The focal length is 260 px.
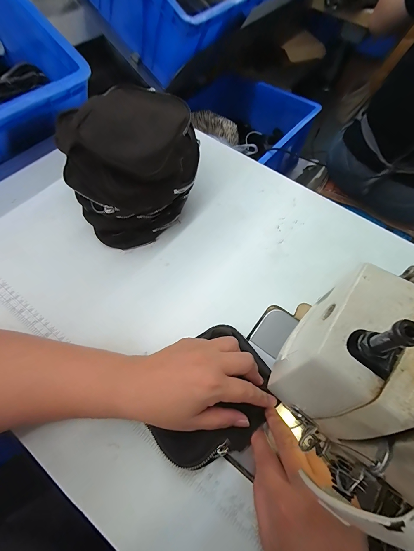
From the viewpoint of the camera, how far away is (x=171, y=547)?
0.24m

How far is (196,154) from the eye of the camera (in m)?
0.38

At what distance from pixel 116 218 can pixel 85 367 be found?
0.20 m

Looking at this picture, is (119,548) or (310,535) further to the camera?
(119,548)

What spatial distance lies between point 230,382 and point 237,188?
0.32m

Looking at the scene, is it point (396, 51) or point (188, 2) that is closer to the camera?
point (396, 51)

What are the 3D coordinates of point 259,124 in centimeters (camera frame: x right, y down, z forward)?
(20.1, -58.0, 101.0)

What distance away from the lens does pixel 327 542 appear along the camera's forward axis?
199 mm

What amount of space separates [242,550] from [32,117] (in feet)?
2.14

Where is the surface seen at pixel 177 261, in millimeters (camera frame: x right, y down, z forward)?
(-44, -21, 392)

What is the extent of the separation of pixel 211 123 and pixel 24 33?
494 mm

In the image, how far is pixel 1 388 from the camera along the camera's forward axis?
0.24 meters

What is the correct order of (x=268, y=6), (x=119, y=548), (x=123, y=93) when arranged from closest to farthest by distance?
(x=119, y=548) → (x=123, y=93) → (x=268, y=6)

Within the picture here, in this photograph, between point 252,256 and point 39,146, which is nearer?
point 252,256

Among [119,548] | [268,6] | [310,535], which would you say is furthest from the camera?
[268,6]

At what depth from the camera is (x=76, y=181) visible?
335mm

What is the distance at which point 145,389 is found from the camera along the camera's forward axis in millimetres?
248

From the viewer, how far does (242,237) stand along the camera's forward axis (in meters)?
0.42

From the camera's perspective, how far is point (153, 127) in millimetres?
335

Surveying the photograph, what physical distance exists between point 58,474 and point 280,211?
1.463 ft

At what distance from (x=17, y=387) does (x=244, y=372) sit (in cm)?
21.7

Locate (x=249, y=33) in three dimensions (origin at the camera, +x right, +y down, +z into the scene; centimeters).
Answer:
(14.4, -80.8, 88.4)

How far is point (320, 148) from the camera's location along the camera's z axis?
4.471ft
